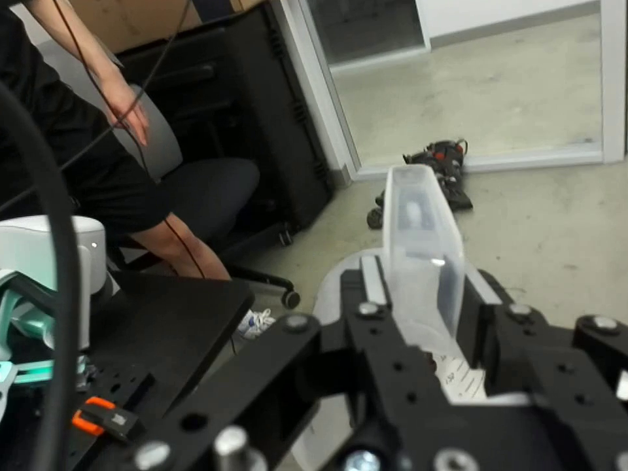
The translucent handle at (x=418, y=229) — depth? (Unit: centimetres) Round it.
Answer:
roughly 17 cm
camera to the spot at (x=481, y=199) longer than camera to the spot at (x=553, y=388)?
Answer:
yes
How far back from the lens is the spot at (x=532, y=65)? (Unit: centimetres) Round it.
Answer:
roughly 282 cm
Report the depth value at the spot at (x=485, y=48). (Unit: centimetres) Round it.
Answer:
roughly 329 cm
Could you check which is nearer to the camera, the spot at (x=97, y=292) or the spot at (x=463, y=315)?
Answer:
the spot at (x=463, y=315)
